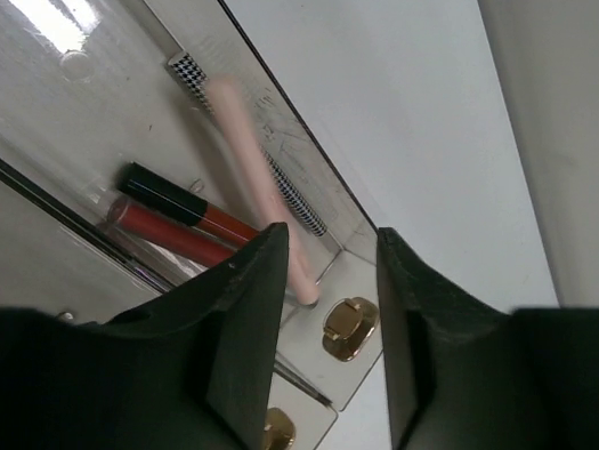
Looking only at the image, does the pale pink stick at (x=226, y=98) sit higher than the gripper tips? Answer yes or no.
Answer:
yes
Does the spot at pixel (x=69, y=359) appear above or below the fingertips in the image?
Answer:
below
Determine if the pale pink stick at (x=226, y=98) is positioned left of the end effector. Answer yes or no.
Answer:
yes
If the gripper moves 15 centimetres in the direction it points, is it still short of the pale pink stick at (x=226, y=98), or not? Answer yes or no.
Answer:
no
